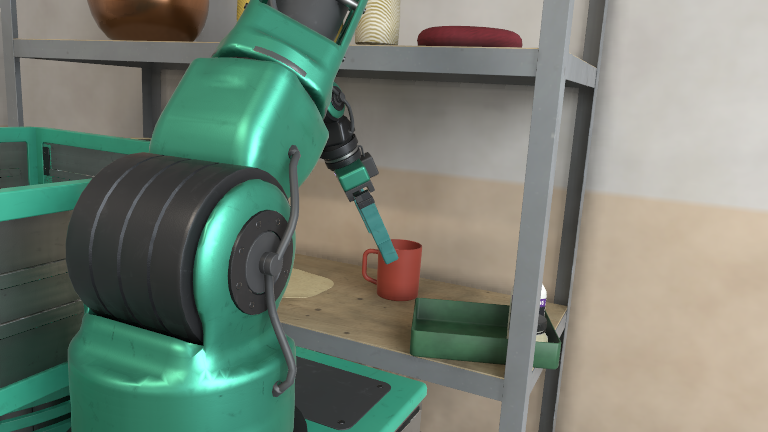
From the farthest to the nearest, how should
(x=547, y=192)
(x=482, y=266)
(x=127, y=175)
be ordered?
1. (x=482, y=266)
2. (x=547, y=192)
3. (x=127, y=175)

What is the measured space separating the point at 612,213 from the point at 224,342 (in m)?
1.101

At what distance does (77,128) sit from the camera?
200.8 cm

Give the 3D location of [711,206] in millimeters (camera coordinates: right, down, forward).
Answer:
(670, -19, 1218)

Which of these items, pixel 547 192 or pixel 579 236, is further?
pixel 579 236

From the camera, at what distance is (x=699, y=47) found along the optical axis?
1184mm

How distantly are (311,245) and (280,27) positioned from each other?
4.031ft

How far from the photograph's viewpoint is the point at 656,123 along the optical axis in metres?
1.239

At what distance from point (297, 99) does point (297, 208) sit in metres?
0.086

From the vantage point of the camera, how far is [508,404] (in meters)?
0.991

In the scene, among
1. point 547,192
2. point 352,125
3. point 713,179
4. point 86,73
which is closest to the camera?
point 547,192

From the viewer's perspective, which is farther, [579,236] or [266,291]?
[579,236]

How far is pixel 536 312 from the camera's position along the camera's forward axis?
0.960 m

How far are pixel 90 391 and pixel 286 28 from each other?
29.4 centimetres

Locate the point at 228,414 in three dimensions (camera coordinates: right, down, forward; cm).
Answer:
(-10.0, 12.8, 38.4)

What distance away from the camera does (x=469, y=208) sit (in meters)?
1.446

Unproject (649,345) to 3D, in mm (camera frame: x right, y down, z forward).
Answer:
(585, 285, 1312)

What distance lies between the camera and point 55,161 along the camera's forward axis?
0.902 meters

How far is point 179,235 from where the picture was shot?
0.354m

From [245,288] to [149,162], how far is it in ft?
0.364

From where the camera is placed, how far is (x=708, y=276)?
1240 mm

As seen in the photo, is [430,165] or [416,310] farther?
[430,165]

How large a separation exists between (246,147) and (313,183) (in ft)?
4.040
